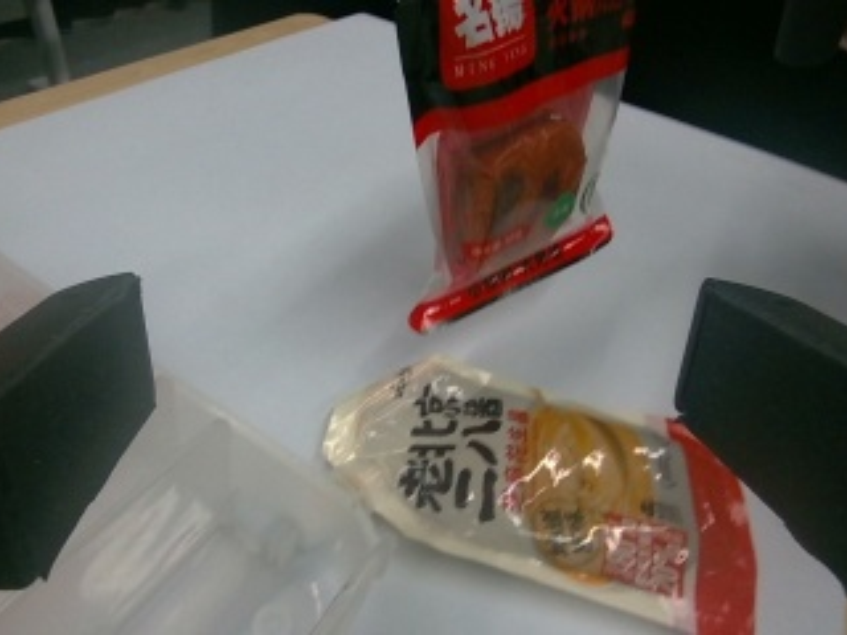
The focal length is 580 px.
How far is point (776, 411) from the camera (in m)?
0.072
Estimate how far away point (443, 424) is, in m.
0.232
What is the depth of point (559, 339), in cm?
29.4
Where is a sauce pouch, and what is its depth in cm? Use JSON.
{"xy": [580, 496], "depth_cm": 21.3}
